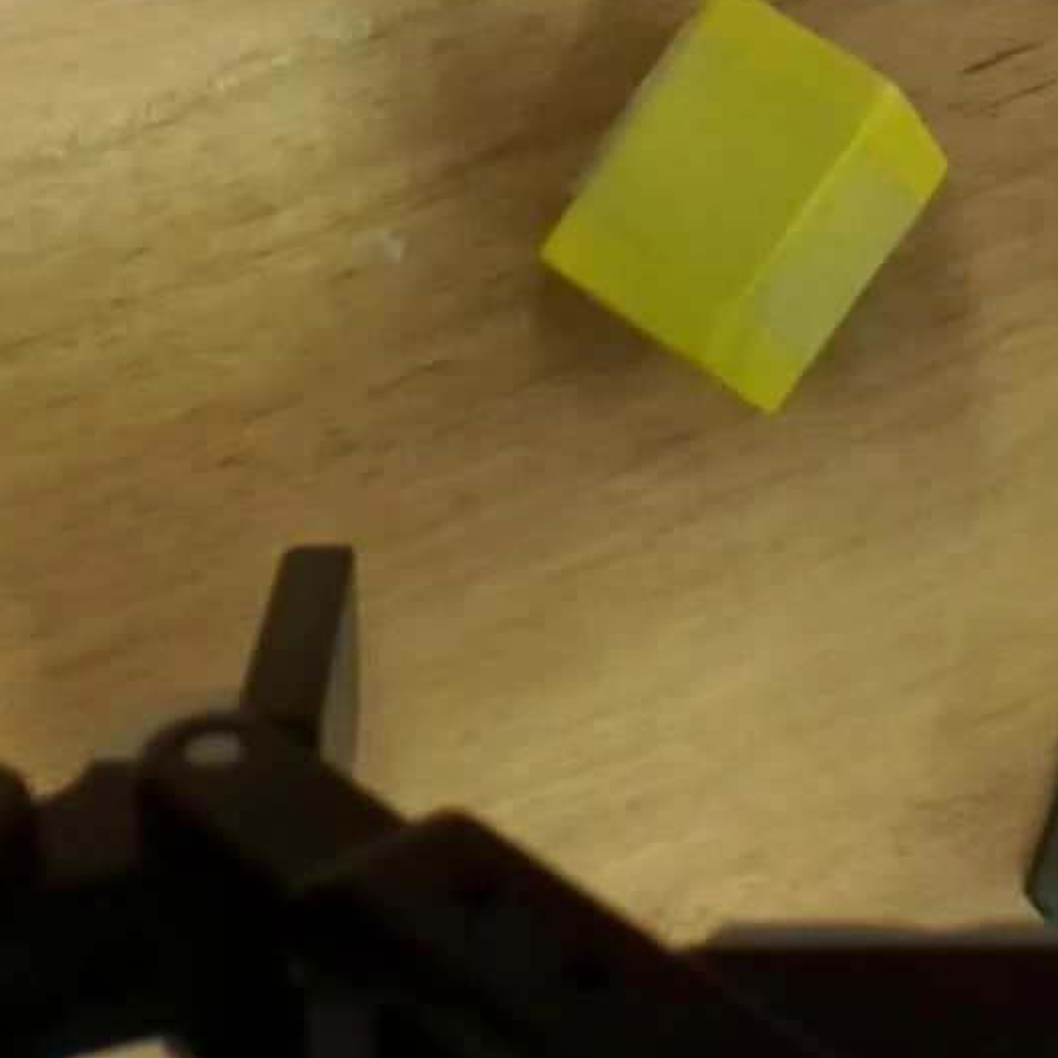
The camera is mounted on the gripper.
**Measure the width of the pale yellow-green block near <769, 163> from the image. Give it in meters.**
0.035 meters

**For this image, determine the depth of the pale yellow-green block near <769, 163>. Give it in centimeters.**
16.7 centimeters

